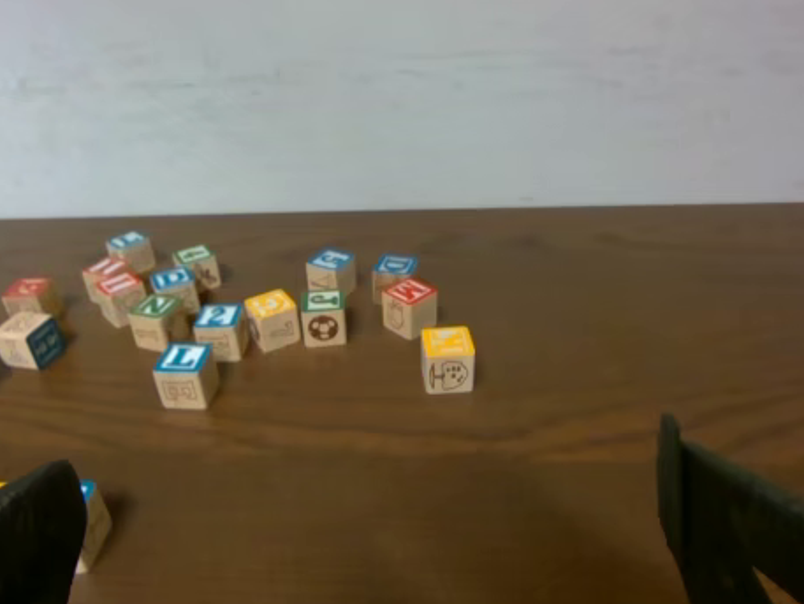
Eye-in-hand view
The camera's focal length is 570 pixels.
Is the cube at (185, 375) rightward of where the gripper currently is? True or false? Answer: False
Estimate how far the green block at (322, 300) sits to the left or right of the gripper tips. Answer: Left 2.8 centimetres
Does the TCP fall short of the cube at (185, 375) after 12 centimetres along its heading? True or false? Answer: True
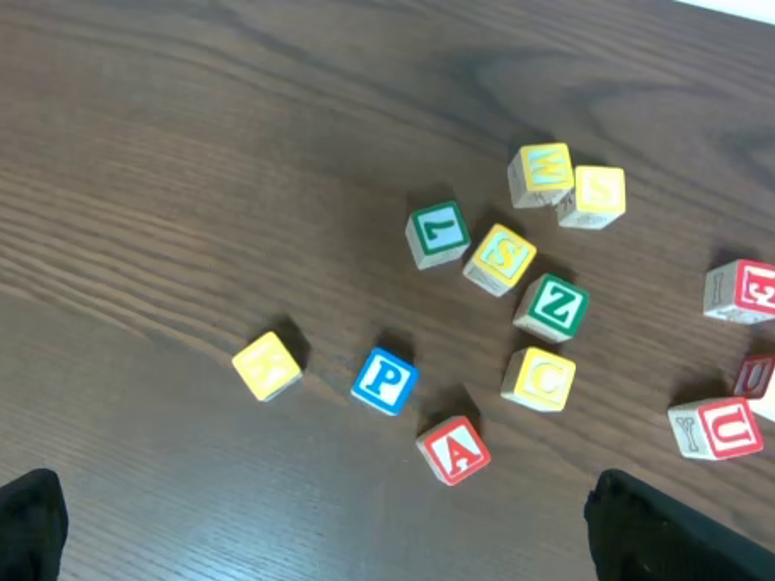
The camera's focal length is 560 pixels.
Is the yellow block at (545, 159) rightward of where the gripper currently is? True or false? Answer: True
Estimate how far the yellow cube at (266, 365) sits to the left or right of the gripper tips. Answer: Left 3.2 centimetres
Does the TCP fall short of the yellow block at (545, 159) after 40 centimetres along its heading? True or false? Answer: False
